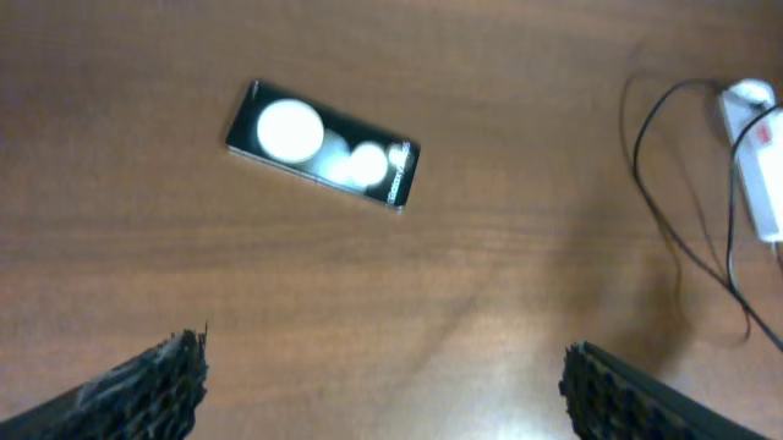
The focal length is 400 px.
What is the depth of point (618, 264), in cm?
42.1
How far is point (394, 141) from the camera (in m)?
0.374
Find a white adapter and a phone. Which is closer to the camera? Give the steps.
White adapter: at (749, 97), depth ≈ 50.8 cm
Phone: at (291, 133), depth ≈ 34.8 cm
Comparison: 34.8 < 50.8
Closer: phone
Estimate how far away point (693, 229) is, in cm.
46.4
